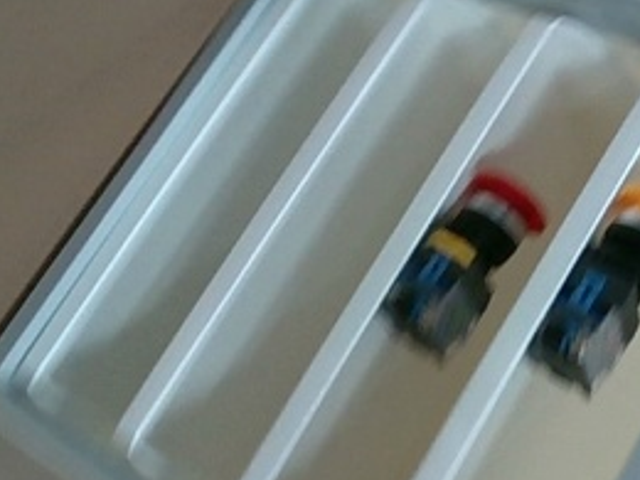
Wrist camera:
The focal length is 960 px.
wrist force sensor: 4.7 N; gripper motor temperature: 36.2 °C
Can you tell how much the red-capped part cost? No, I can't tell its price.
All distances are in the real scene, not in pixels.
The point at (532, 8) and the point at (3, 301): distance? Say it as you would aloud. Twenty-seven centimetres.
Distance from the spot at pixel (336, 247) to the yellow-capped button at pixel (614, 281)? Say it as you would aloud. Thirteen centimetres.
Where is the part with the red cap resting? In a slot between two dividers
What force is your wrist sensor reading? My wrist force sensor reads 4.7 N.
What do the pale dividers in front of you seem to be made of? They seem to be made of smooth, light-coloured plastic.
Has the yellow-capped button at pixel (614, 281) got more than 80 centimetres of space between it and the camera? Nope.
